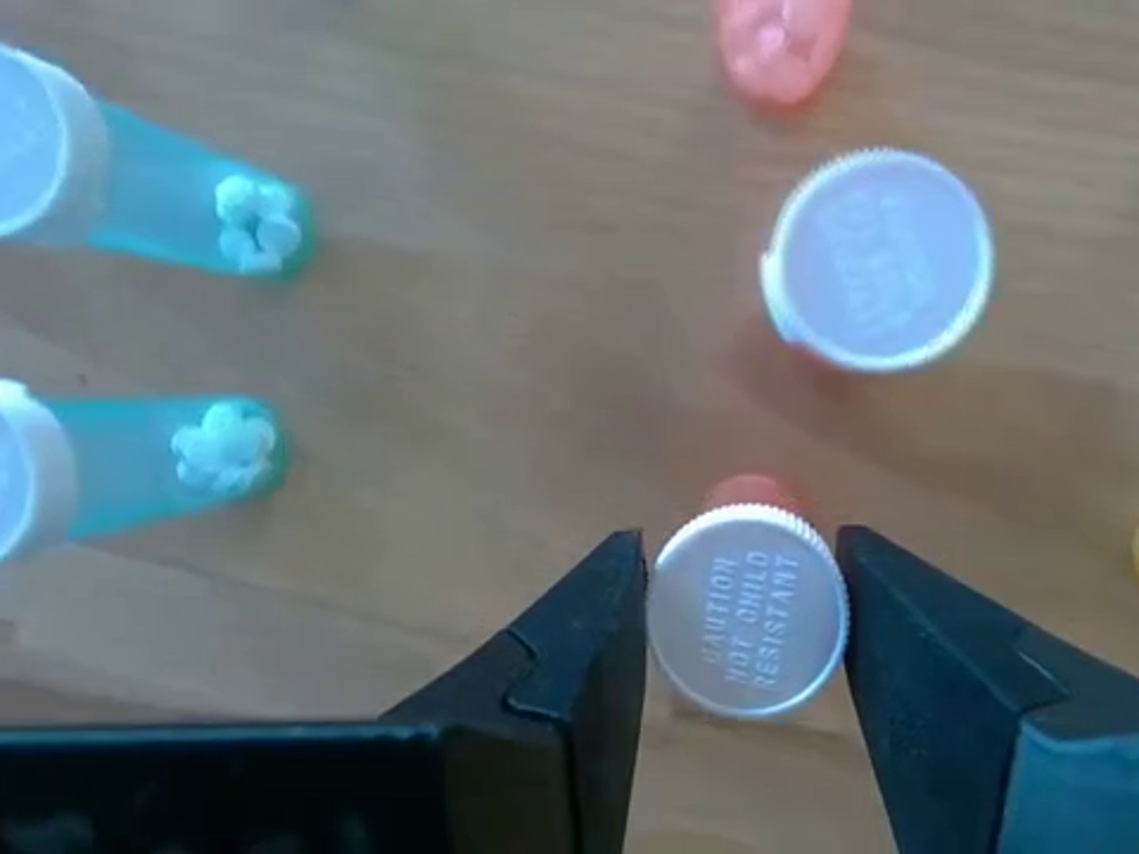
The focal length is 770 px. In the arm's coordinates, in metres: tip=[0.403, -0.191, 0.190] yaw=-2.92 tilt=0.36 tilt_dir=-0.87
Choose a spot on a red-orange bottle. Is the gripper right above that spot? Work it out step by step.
Red-orange bottle: at (751, 622)
Going straight down, the gripper lands at: (752, 558)
Offset right in the picture ≈ 0.001 m
Offset up in the picture ≈ -0.005 m
Picture right, in the arm's axes = (cos(yaw), sin(yaw)) = (cos(-2.92), sin(-2.92)) = (-0.976, -0.220)
Picture up, in the arm's axes = (-sin(yaw), cos(yaw)) = (0.220, -0.976)
Move = offset right × picture right + offset up × picture up = 0.001 × (-0.976, -0.220) + (-0.005) × (0.220, -0.976) = (-0.002, 0.005) m
New position = tip + move = (0.403, -0.191) + (-0.002, 0.005) = (0.401, -0.186) m
Length of the move = √((-0.002)² + 0.005²) = 0.005 m
Lined up (within 0.02 m)? 0.005 < 0.02, so yes
